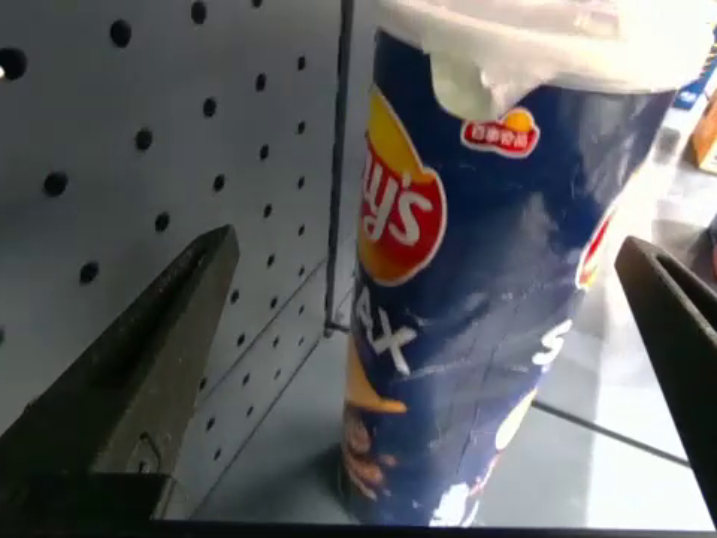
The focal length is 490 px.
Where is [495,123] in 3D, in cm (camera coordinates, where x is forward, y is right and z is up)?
(8.8, 2.5, 2.6)

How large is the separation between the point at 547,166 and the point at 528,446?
174 mm

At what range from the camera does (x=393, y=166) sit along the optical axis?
0.104 m

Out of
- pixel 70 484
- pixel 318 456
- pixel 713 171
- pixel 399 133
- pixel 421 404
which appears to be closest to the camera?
pixel 70 484

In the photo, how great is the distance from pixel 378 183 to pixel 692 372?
74 mm

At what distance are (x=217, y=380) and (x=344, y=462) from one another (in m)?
0.058

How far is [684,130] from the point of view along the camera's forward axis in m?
0.542

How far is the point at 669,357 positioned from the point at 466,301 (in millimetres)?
44

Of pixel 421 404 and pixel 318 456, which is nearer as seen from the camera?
pixel 421 404

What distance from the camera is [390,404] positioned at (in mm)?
140

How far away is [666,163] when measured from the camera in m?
0.478

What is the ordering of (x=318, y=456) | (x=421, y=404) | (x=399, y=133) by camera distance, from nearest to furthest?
1. (x=399, y=133)
2. (x=421, y=404)
3. (x=318, y=456)

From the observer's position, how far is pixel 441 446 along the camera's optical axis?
5.64 inches

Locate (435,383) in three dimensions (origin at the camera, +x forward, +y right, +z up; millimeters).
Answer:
(129, 20, -31)

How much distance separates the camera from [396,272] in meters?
0.117

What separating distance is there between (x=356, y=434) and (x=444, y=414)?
0.125 ft

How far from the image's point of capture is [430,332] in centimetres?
12.0

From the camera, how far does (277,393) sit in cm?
23.2

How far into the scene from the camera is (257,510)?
7.52 inches

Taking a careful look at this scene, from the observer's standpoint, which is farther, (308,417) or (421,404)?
(308,417)

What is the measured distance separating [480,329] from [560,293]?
0.068 feet

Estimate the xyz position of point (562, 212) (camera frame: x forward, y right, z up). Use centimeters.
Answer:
(9.7, 4.1, 1.1)

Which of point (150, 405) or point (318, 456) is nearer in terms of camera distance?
point (150, 405)
